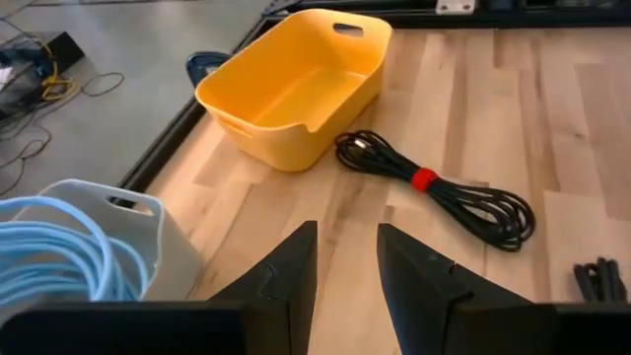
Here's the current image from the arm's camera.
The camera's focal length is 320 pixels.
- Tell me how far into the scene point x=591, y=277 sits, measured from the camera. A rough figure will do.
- 22 centimeters.
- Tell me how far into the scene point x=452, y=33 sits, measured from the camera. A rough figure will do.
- 46 centimeters.
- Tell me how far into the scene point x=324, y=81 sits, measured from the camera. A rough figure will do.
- 43 centimeters.
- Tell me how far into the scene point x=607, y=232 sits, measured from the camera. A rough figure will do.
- 25 centimeters.
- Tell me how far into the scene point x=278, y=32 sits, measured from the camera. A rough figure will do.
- 40 centimeters.
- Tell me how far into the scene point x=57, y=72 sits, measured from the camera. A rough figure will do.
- 255 centimeters.
